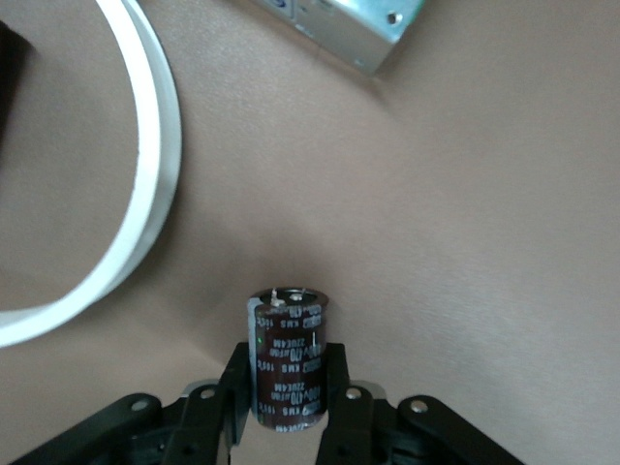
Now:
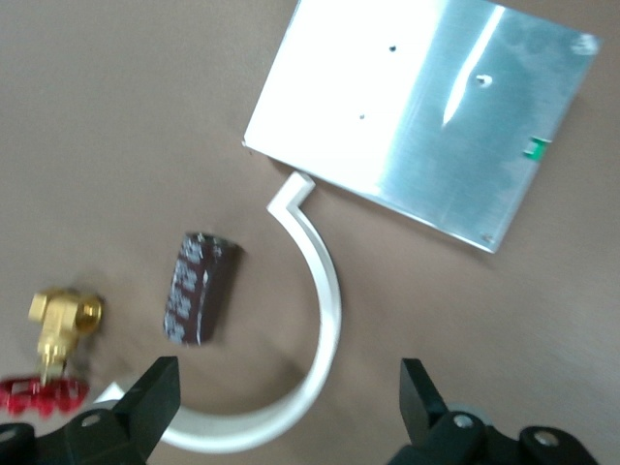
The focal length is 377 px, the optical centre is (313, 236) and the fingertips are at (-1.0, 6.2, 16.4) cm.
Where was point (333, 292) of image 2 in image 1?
[167, 129]
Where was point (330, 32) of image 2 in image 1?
out of view
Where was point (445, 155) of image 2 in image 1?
out of view
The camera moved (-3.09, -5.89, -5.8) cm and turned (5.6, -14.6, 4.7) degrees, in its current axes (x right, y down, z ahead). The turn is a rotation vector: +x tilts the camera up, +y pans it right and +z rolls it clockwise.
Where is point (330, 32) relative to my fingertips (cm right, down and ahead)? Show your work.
In image 1: out of view, so can't triangulate
Estimated depth ≈ 17.4 cm
Right of the camera = (x - centre x) × depth / focal length = (330 - 313) × 17.4 / 377 = 0.8 cm
Down from the camera = (y - centre y) × depth / focal length = (32 - 236) × 17.4 / 377 = -9.4 cm
Offset = (right, down, depth) - fingertips = (0.8, -9.4, 17.4) - (-1.0, 6.2, 16.4) = (1.8, -15.6, 1.0) cm
Is that point where the fingertips would close? no
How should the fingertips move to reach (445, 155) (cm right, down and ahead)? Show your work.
In image 1: out of view, so can't triangulate
Estimated depth ≈ 17.0 cm
Right of the camera = (x - centre x) × depth / focal length = (445 - 313) × 17.0 / 377 = 6.0 cm
Down from the camera = (y - centre y) × depth / focal length = (155 - 236) × 17.0 / 377 = -3.7 cm
Offset = (right, down, depth) - fingertips = (6.0, -3.7, 17.0) - (-1.0, 6.2, 16.4) = (7.0, -9.9, 0.6) cm
Is that point where the fingertips would close? no
